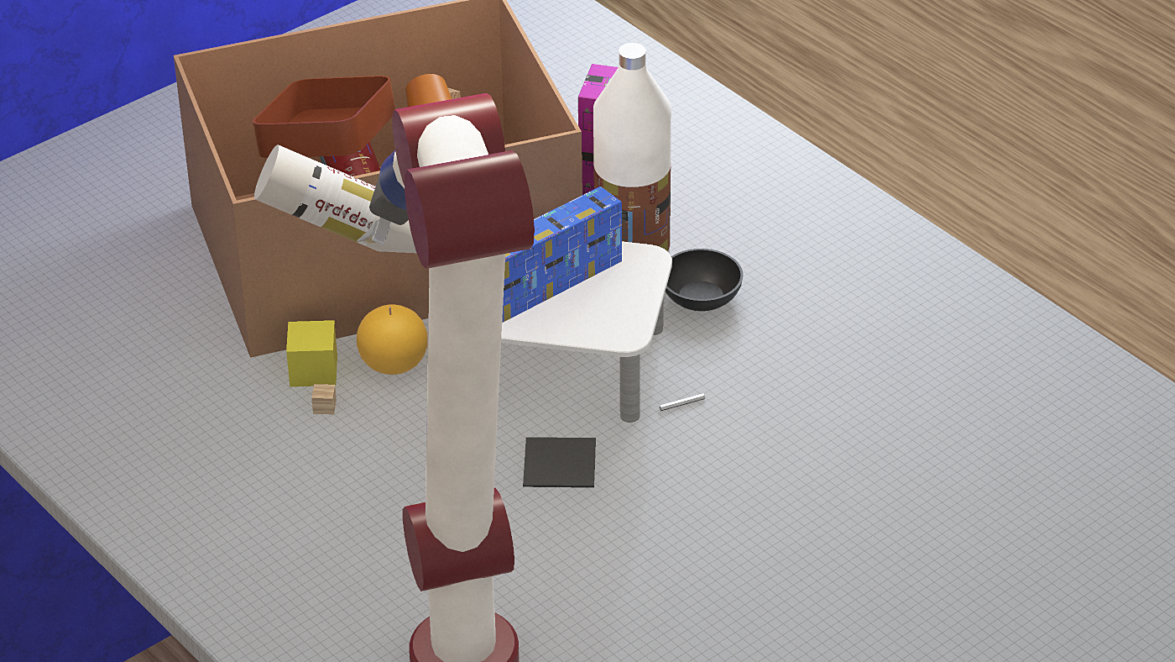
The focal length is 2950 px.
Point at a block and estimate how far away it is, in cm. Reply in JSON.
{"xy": [311, 353], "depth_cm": 327.8}
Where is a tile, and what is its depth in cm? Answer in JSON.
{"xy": [559, 462], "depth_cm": 320.4}
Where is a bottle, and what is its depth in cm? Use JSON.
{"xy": [325, 198], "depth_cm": 297.6}
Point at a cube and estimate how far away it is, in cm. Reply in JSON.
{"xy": [324, 399], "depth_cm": 325.9}
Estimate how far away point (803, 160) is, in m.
3.623
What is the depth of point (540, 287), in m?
3.232
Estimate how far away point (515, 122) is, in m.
3.575
